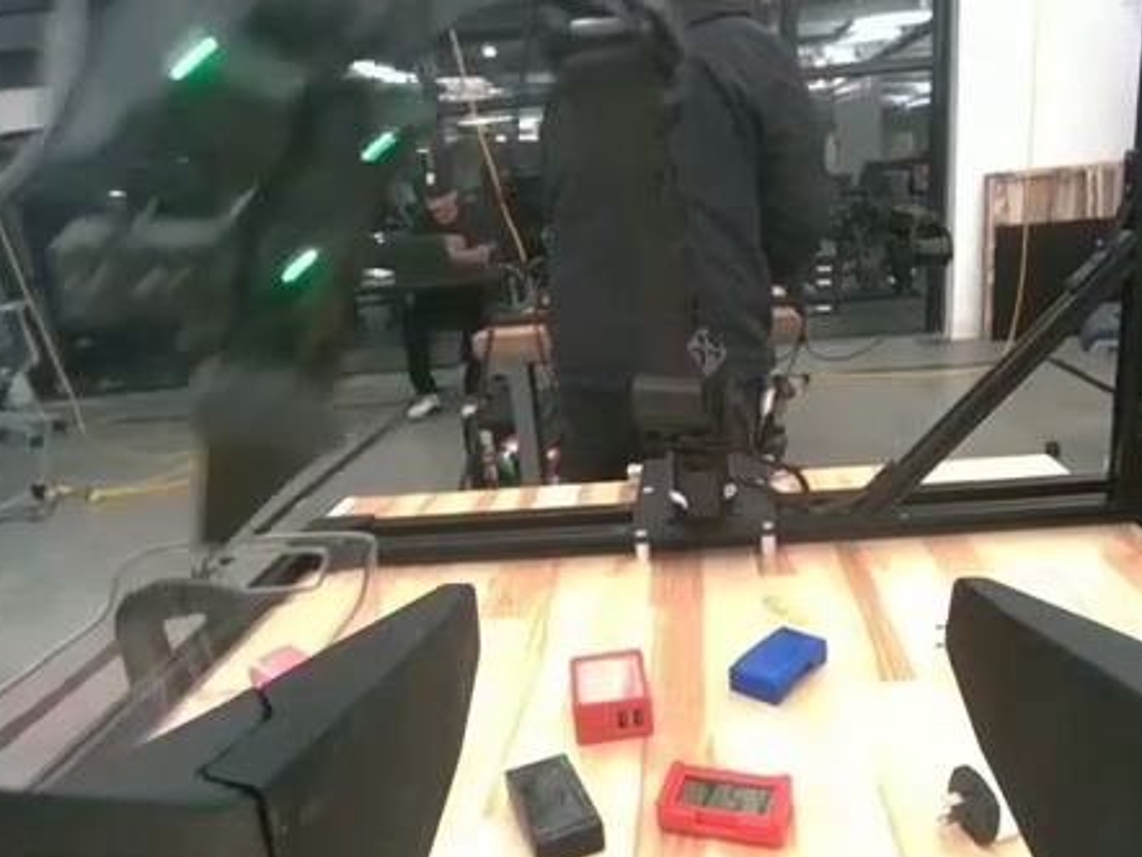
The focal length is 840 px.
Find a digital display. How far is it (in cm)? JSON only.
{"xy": [714, 796], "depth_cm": 41.9}
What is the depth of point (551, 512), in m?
0.803
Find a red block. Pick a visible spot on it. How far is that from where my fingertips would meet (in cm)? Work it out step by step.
Where the fingertips would meet: pixel (726, 618), depth ~ 11.0 cm
Red block: pixel (611, 700), depth ~ 48.8 cm
Forward = object depth - fingertip depth = 48.8 - 11.0 = 37.8 cm
Right of the fingertips ~ -3.2 cm
Down from the fingertips ~ 11.4 cm
Total distance = sqrt(forward**2 + right**2 + down**2) = sqrt(37.8**2 + (-3.2)**2 + 11.4**2) = 39.6 cm
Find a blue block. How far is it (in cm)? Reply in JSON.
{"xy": [789, 654], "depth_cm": 53.5}
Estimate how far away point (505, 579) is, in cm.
71.5
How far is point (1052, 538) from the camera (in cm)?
69.2
